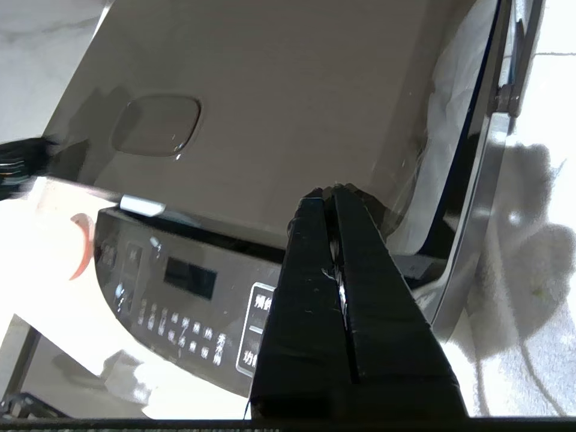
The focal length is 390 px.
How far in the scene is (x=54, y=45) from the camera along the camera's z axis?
0.685 m

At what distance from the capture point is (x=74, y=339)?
0.596 m

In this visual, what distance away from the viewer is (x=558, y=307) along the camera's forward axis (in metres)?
0.283

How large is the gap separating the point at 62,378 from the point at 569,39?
3.281 feet

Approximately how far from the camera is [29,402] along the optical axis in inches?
21.58

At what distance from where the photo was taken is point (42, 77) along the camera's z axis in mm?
679

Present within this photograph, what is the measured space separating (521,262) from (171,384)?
1.304 ft

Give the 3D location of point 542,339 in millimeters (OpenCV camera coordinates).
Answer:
(193, 94, 283)

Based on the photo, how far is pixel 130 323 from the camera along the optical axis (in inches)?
10.07

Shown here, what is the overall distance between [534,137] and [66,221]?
70.7 cm

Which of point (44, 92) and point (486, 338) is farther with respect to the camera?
point (44, 92)

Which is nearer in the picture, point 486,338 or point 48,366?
point 486,338

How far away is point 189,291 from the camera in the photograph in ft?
0.740

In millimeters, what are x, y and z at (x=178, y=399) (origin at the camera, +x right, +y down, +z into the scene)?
(-129, 215, 452)

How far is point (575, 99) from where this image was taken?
0.300 metres

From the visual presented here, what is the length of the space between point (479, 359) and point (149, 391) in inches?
15.22

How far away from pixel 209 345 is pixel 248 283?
0.145 feet

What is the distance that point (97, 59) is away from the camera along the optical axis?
279 mm

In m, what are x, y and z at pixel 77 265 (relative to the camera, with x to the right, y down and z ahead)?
(-0.343, 0.080, 0.632)

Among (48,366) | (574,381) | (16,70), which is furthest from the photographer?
(48,366)

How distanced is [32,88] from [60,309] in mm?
381

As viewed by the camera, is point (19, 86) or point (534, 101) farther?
point (19, 86)

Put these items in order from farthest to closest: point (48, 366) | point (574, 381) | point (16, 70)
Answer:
1. point (48, 366)
2. point (16, 70)
3. point (574, 381)
